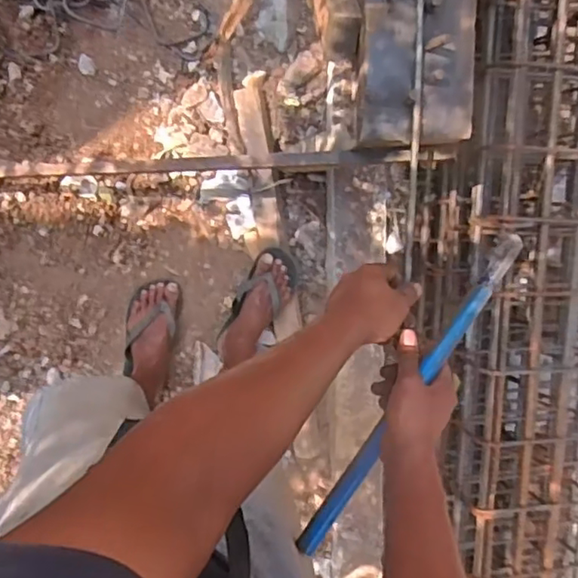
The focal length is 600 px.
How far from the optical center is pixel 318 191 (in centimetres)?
138.5

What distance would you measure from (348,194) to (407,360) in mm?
758

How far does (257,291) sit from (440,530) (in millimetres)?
846

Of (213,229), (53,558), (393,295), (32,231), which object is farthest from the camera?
(213,229)

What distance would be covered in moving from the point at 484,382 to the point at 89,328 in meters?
0.81

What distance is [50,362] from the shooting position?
1.27m

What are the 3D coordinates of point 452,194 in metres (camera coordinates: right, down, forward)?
(0.311, -0.180, 1.151)

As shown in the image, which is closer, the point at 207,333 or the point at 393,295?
the point at 393,295

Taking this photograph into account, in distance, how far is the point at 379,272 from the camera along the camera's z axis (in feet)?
2.04

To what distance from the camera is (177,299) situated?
1.39m

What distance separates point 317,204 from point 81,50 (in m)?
0.59

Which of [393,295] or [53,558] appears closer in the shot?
[53,558]

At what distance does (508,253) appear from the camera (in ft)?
2.12

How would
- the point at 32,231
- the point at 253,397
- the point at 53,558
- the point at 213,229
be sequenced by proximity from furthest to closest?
the point at 213,229, the point at 32,231, the point at 253,397, the point at 53,558

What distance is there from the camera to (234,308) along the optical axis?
1.35m

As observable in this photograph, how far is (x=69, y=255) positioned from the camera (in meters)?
1.29

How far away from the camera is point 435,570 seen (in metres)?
0.48

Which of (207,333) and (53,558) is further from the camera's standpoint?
(207,333)

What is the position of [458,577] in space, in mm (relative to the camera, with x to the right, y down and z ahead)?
(135, 230, 481)

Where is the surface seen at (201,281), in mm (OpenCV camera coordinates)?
(-202, -18, 1392)

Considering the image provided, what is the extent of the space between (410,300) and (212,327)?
840 millimetres

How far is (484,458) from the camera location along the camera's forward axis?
1049 millimetres

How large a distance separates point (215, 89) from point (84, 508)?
1142mm
